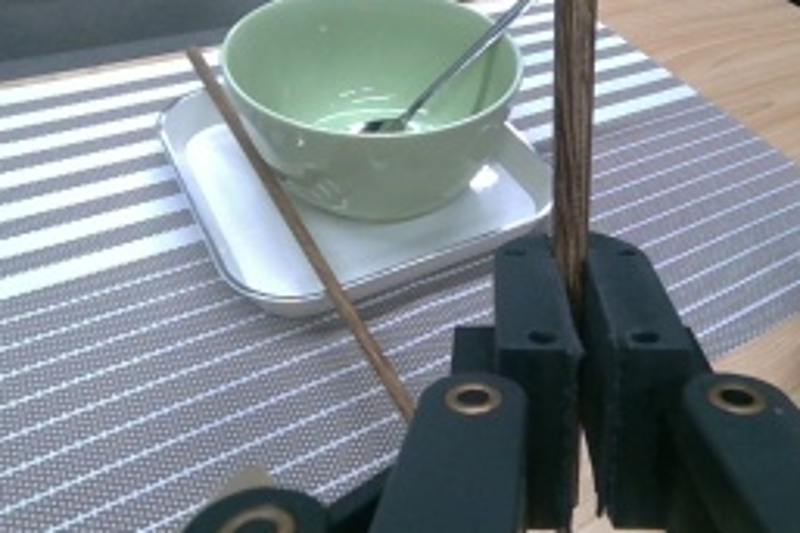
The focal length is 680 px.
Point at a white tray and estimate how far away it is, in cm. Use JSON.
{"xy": [378, 254], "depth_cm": 28.5}
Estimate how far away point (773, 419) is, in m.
0.07
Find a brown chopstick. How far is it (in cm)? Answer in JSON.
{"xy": [272, 185], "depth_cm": 27.7}
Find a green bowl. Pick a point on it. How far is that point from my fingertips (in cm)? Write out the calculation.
Where the fingertips would meet: at (553, 297), depth ≈ 11.4 cm
Green bowl: at (331, 57), depth ≈ 31.8 cm
Ahead = object depth - fingertip depth = 31.8 - 11.4 = 20.4 cm
Right of the fingertips ≈ -8.7 cm
Down from the fingertips ≈ -9.9 cm
Straight-line distance = sqrt(ahead^2 + right^2 + down^2) = sqrt(20.4^2 + (-8.7)^2 + (-9.9)^2) = 24.3 cm
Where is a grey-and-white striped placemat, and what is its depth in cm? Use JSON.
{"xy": [70, 384], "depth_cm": 23.0}
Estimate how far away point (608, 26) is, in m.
0.47
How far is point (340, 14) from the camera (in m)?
0.32
